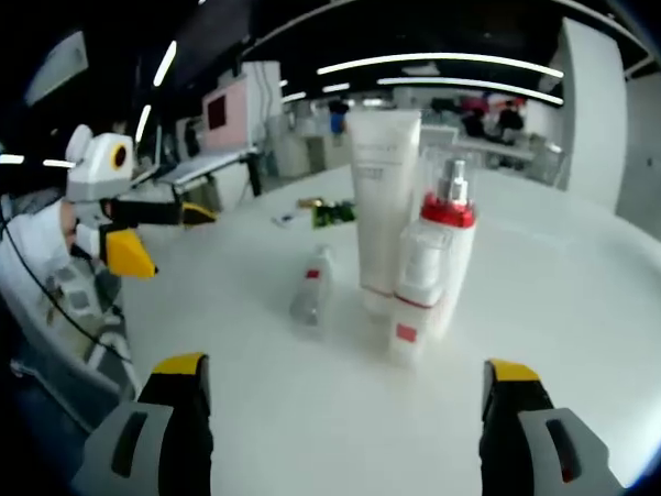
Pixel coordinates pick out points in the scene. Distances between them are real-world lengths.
Between the point at (306,302) and the point at (390,447), what's the distance?
They're about 14.9 cm apart.
Looking at this photo, would you say the point at (306,302) is nearer to the camera than the point at (471,252)? Write 1 for yes and 0 for no.
1
Quick one: depth of the point at (233,312)?
I'd estimate 24.9 cm.
From the camera, how far is the point at (229,128)?
Roughly 63.7 cm.
Which is nearer to the camera, would you say: the point at (390,447) or the point at (322,144)?
The point at (390,447), by the look of it.
i need the depth for the point at (387,216)
The point at (387,216) sits about 17.1 cm away.
